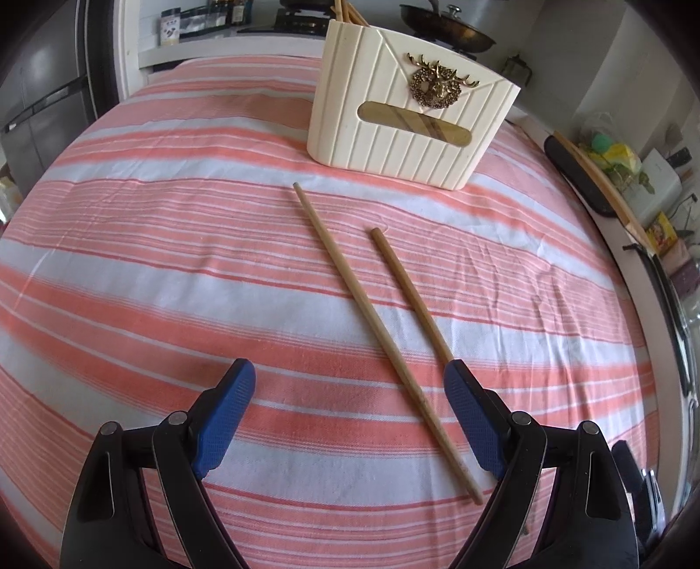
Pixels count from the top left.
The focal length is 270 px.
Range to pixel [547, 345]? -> Its depth is about 16.9 cm.
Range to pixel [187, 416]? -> Its depth is about 6.8 cm.
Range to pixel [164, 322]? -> Its depth is about 12.0 cm.
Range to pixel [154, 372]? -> Its depth is about 10.6 cm.
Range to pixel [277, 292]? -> Its depth is about 14.5 cm.
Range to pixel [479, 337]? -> Its depth is about 15.8 cm.
